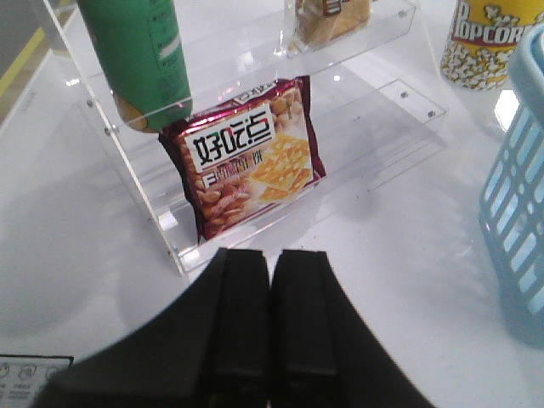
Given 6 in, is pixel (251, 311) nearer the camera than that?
Yes.
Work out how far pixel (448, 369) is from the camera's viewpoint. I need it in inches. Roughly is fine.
Approximately 13 in.
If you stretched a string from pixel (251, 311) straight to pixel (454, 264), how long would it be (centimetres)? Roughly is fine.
Approximately 36 cm.
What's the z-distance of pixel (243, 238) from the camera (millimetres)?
Approximately 413 mm.
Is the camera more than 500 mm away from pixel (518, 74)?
No.
